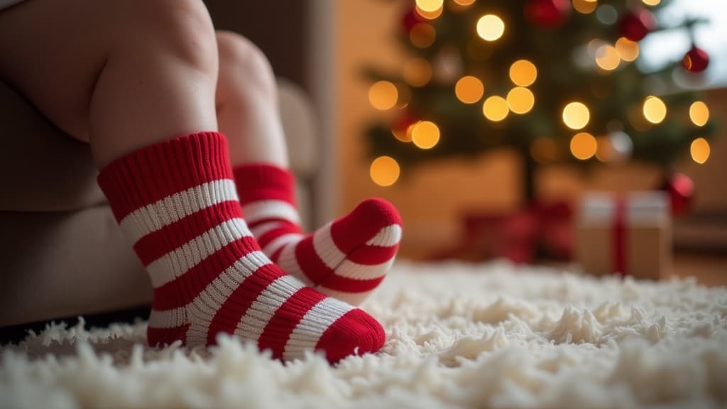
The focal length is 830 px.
Prompt: Across, is the red bauble @ <679, 193> bigger than 3 cm? Reply YES or NO.
Response: YES.

Prompt: For the red and white striped sock @ <218, 259> and the red bauble @ <679, 193>, which is farther from the camera?
Response: The red bauble.

Prompt: What does the red and white striped sock @ <218, 259> measure lengthwise?
Response: 17.4 cm.

